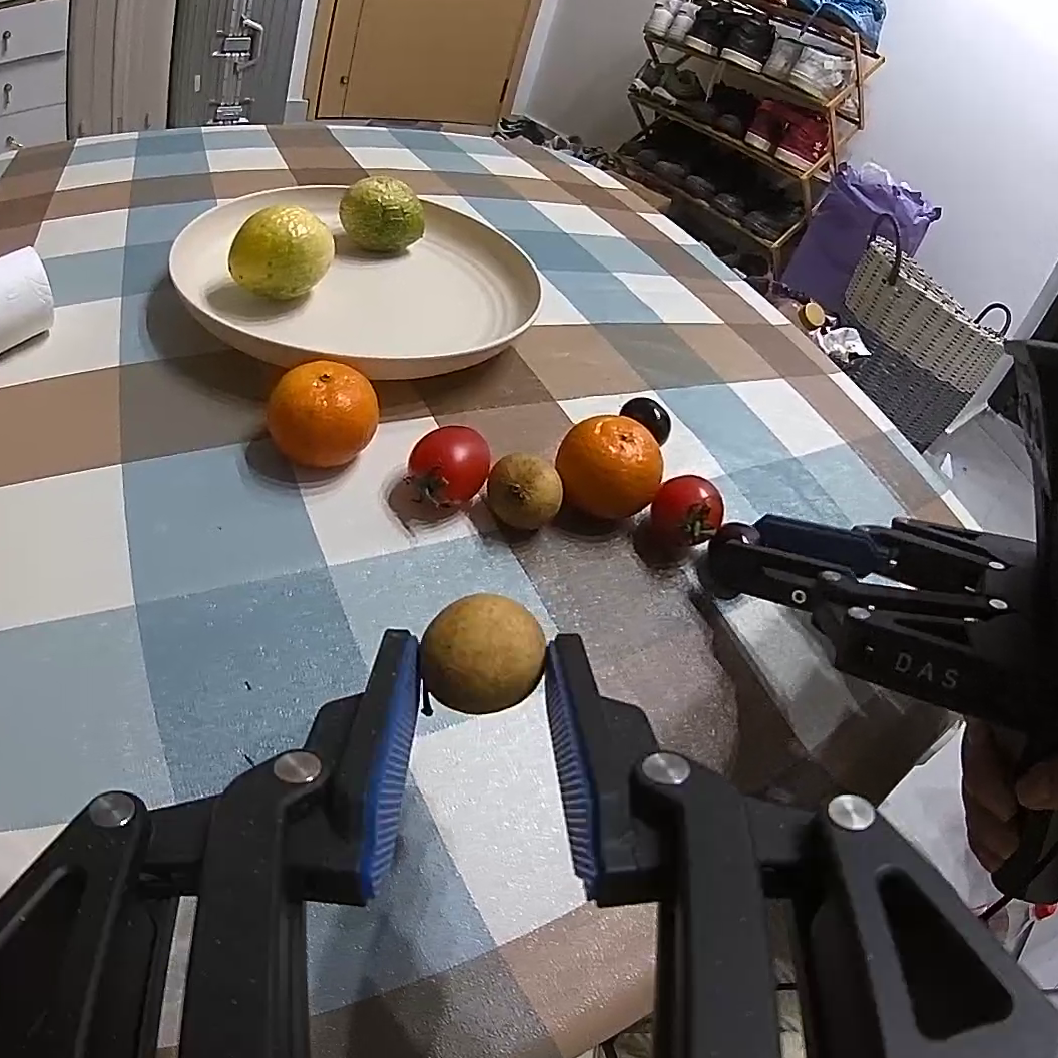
Rotating the picture 90 degrees counterclockwise, which would sit farther right, the green fruit seen at (284, 248) or the brown round fruit seen at (484, 647)?
Answer: The brown round fruit.
If the photo were rotated 90 degrees clockwise, which would be further right: the brown round fruit seen at (484, 647) or the green fruit seen at (284, 248)?
Answer: The green fruit.
If I drag the brown round fruit seen at (484, 647) straight toward the green fruit seen at (284, 248), which way does it move in the image, left or right?
Answer: Left.
Is it false that the brown round fruit seen at (484, 647) is smaller than the green fruit seen at (284, 248) in real life?
Answer: No.
Suppose the green fruit seen at (284, 248) and the brown round fruit seen at (484, 647) swapped spots. In the image, which side of the brown round fruit seen at (484, 647) would the green fruit seen at (284, 248) then be on: left or right?
Answer: Right.
Towing the brown round fruit seen at (484, 647) and the green fruit seen at (284, 248) away from the lens together, is the green fruit seen at (284, 248) the trailing one?
Answer: No.
